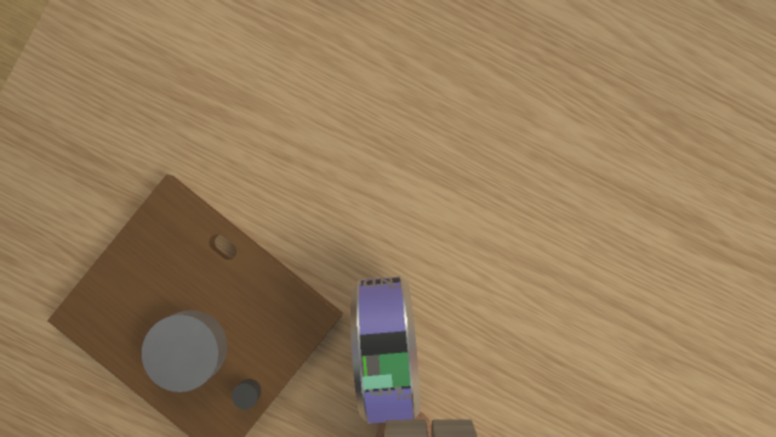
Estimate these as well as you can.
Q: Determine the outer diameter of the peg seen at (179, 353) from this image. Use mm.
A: 50
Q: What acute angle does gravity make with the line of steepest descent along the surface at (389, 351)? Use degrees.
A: 79
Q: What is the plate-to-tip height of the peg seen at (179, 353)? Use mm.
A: 17
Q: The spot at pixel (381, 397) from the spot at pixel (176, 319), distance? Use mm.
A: 148
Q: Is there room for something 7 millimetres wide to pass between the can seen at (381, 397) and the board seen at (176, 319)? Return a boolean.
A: true
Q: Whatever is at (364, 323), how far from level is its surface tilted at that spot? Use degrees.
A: 32
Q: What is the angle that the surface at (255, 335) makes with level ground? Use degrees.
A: 0
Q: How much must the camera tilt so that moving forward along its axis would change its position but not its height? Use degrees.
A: 89
